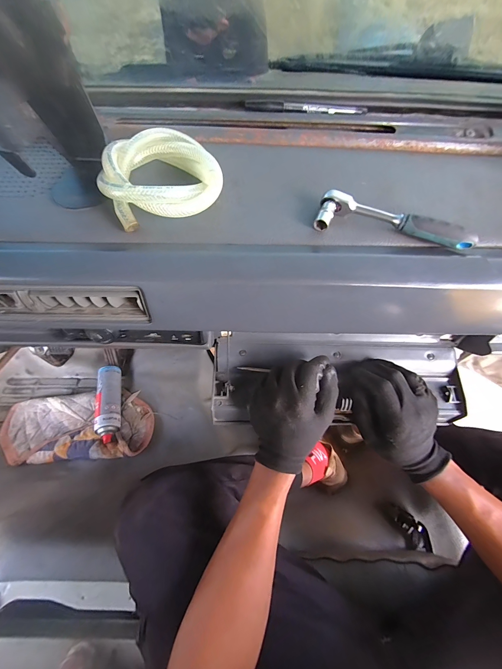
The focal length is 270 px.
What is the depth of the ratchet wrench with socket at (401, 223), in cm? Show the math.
Endpoints: (318, 212), (478, 237)
Actual size: about 14.2 cm
Apparent size = sqrt((478 - 318)^2 + (237 - 212)^2) = 162 px
Depth = focal length * actual size / apparent size = 270 * 14.2 / 162 = 23.7 cm
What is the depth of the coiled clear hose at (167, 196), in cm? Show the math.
Endpoints: (96, 179), (223, 179)
Actual size: about 11.6 cm
Apparent size = 223 - 96 = 127 px
Depth = focal length * actual size / apparent size = 270 * 11.6 / 127 = 24.7 cm
